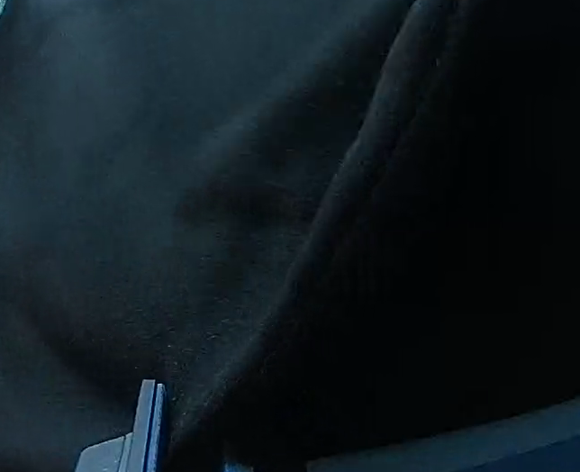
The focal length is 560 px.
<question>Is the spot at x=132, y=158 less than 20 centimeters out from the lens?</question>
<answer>yes</answer>
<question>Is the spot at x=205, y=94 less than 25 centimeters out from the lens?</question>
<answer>yes</answer>
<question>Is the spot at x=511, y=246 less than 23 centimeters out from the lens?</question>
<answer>yes</answer>
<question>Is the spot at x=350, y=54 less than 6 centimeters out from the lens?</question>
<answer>no</answer>
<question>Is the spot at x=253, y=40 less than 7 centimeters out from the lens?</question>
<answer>no</answer>
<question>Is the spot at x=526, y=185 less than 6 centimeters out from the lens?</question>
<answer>no</answer>
